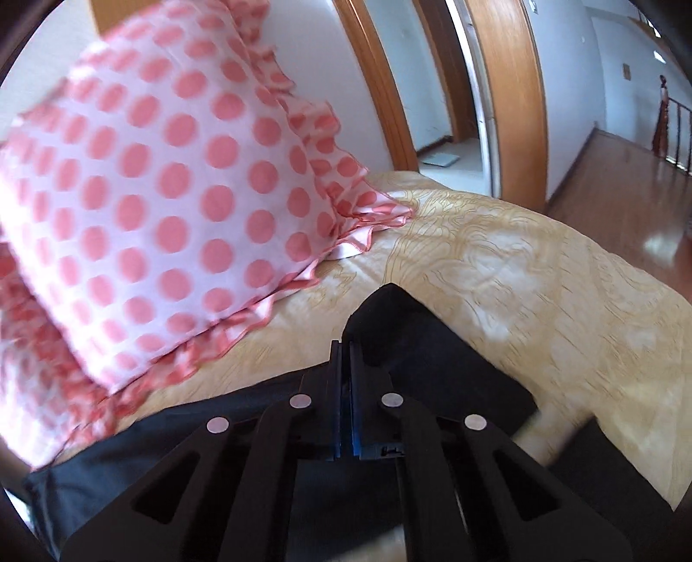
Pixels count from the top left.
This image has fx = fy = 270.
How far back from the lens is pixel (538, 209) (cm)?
112.9 cm
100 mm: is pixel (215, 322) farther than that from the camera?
yes
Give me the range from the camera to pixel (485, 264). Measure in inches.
7.1 in
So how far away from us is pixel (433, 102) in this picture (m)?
1.958 m
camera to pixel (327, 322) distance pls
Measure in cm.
19.5 cm
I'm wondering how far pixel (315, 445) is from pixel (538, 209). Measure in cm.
155.8 cm
